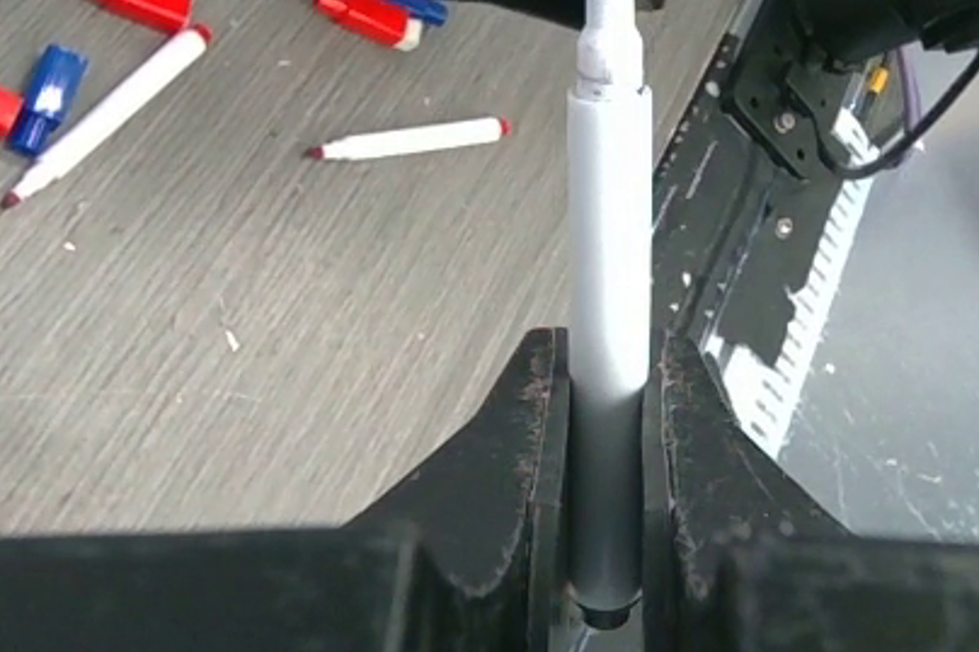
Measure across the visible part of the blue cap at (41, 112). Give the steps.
Real size ≈ 3.3 cm
Edges: (25, 153), (67, 50)
Size in the image = sqrt((67 - 25)^2 + (153 - 50)^2) = 111 px
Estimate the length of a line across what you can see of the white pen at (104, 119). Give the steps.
Real size ≈ 8.4 cm
Edges: (8, 207), (205, 28)
Size in the image = sqrt((205 - 8)^2 + (207 - 28)^2) = 266 px
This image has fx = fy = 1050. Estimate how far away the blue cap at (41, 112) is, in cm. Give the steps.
Depth = focal length * real size / size in the image = 1050 * 3.3 / 111 = 31.2 cm
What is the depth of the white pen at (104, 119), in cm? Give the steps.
Depth = focal length * real size / size in the image = 1050 * 8.4 / 266 = 33.2 cm
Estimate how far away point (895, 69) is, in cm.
64.0
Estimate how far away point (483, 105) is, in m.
0.43
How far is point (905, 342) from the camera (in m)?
0.59
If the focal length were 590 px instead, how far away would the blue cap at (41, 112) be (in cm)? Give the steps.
Depth = focal length * real size / size in the image = 590 * 3.3 / 111 = 17.5 cm
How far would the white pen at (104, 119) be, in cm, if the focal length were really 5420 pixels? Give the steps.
Depth = focal length * real size / size in the image = 5420 * 8.4 / 266 = 171.2 cm
